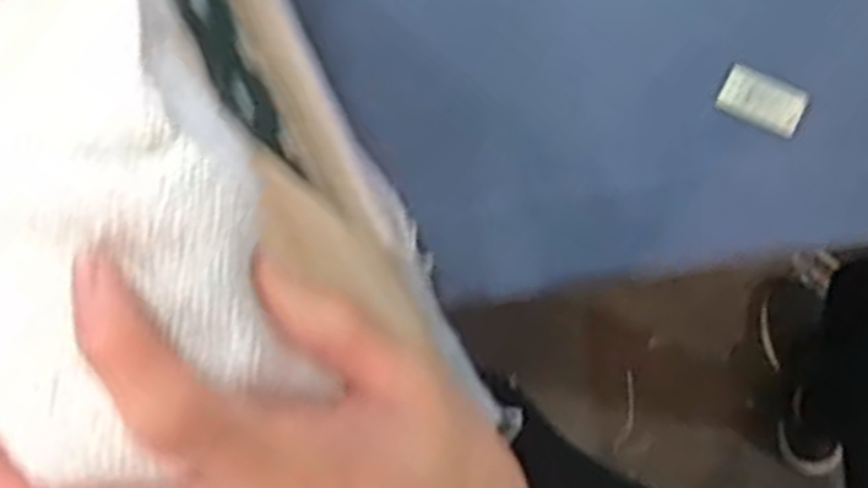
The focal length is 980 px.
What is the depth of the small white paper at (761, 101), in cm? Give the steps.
Edges: (722, 83), (802, 118)
Real span ~ 6.6 cm
Span in the image = sqrt((802 - 722)**2 + (118 - 83)**2) = 87 px
Depth = focal length * real span / span in the image = 980 * 6.6 / 87 = 74.3 cm
